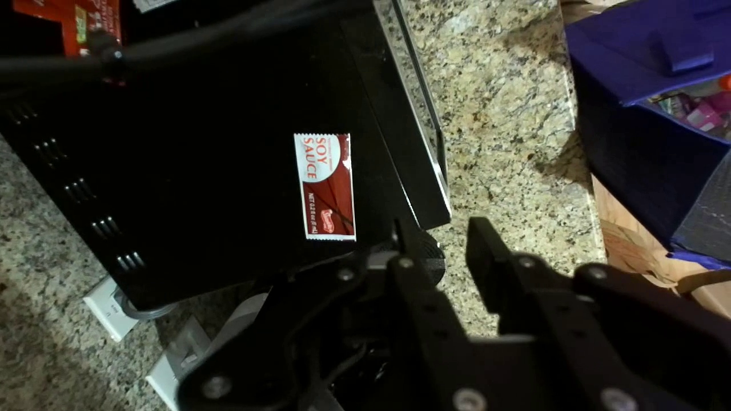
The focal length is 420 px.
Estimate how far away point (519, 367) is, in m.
0.088
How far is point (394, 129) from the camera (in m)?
0.315
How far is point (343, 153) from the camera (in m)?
0.326
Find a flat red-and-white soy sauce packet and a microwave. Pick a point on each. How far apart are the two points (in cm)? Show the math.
Flat red-and-white soy sauce packet: at (329, 202), depth ~ 34.7 cm
Microwave: at (228, 131), depth ~ 33.1 cm
Gap in the image plane ~ 9.6 cm
Depth gap = 34.7 - 33.1 = 1.6 cm
Distance = sqrt(gap in the image plane**2 + depth gap**2) = sqrt(9.6**2 + 1.6**2) = 9.7 cm
